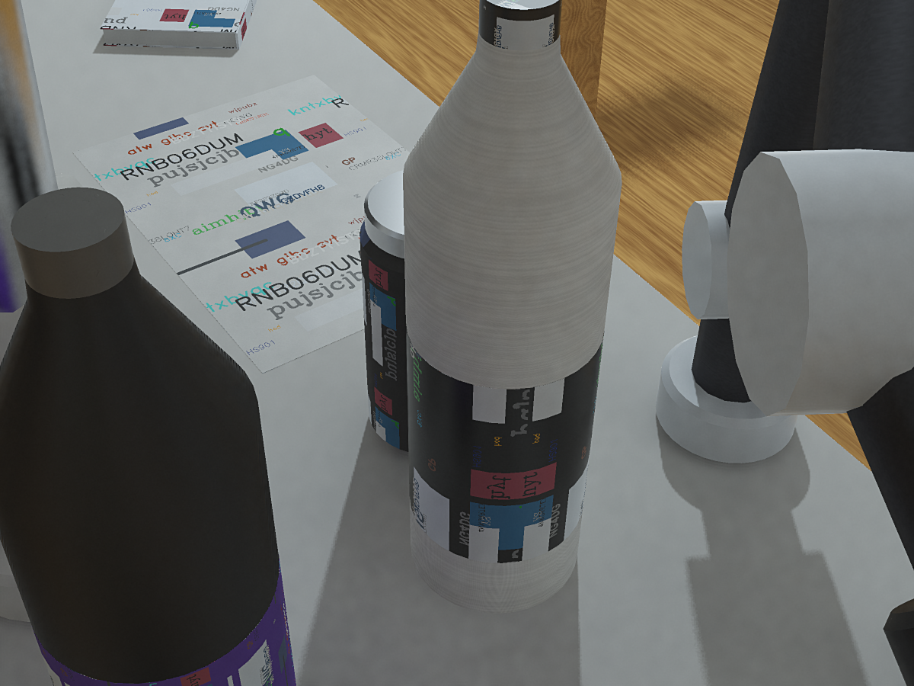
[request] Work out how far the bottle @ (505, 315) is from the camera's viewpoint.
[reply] ~48.4 cm
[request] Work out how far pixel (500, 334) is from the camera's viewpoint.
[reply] ~49.1 cm
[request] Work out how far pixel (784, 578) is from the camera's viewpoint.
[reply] ~63.1 cm
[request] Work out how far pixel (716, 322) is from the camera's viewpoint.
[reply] ~65.3 cm
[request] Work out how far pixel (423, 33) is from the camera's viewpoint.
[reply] ~259.0 cm
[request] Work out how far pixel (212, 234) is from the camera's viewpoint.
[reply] ~84.8 cm
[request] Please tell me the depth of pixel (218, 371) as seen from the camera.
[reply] ~37.4 cm
